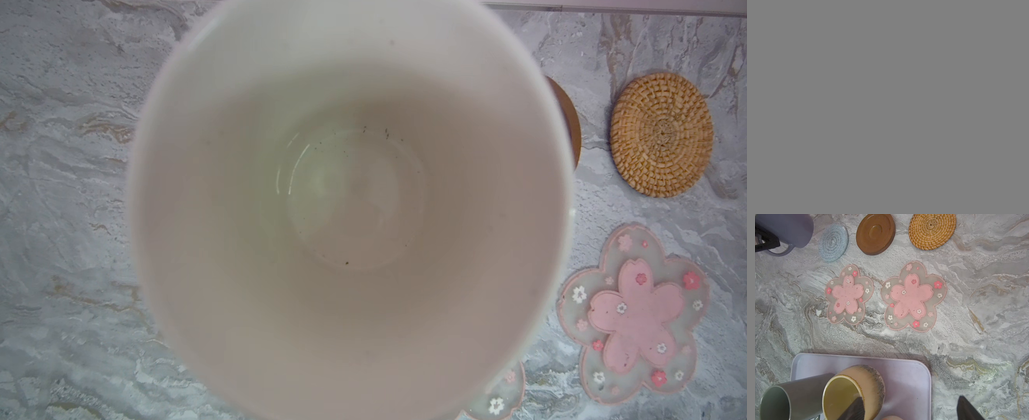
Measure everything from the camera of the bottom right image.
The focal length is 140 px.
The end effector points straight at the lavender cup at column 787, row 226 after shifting 23.3 cm left and 13.0 cm up.
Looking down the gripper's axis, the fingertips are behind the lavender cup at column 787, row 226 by 25.9 cm.
